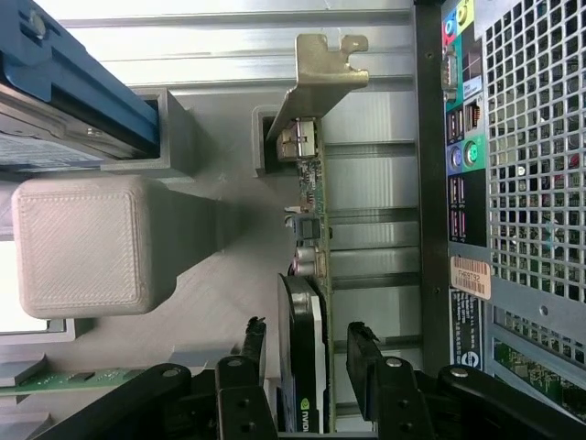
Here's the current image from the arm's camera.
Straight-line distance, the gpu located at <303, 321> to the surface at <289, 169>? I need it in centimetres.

9.4

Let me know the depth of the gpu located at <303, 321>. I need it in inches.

5.4

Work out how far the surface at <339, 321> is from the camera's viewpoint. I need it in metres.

0.222

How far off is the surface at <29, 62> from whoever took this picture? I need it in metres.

0.082

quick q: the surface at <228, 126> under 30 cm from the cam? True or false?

True.

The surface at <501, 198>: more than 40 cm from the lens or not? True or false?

False.

